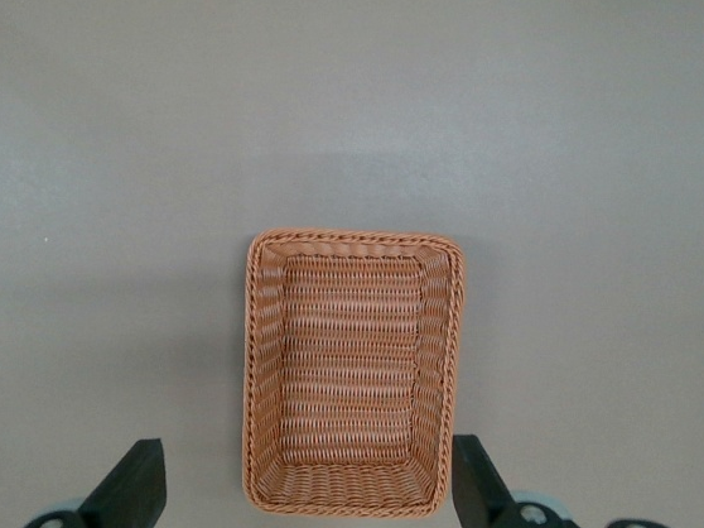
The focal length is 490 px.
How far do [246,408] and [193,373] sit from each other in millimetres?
101

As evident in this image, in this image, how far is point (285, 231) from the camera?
0.55 metres

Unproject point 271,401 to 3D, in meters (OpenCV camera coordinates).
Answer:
(-0.099, 0.170, 0.601)

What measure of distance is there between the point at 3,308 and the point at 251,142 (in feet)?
1.25

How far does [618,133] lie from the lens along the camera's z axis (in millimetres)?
592

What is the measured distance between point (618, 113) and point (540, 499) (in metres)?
0.50

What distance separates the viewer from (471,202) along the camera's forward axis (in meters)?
0.60

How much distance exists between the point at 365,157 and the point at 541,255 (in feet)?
0.82

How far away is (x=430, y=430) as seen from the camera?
596mm

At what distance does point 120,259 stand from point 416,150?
39.0 cm

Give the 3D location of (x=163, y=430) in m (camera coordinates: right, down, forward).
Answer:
(-0.245, 0.216, 0.625)

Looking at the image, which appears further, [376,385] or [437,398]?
[376,385]

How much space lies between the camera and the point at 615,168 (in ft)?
1.96

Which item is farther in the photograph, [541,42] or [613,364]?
[613,364]

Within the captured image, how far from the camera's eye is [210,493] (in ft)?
2.09

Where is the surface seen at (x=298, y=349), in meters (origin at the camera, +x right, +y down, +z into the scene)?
(-0.068, 0.107, 0.615)

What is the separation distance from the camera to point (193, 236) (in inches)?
23.59

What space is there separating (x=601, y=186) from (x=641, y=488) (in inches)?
15.78

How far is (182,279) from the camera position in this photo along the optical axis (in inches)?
23.82

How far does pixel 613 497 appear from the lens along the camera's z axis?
646 mm
